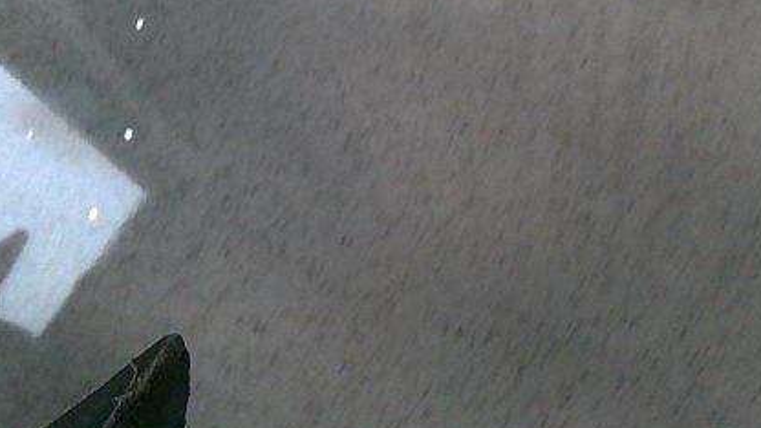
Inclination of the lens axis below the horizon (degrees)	62°
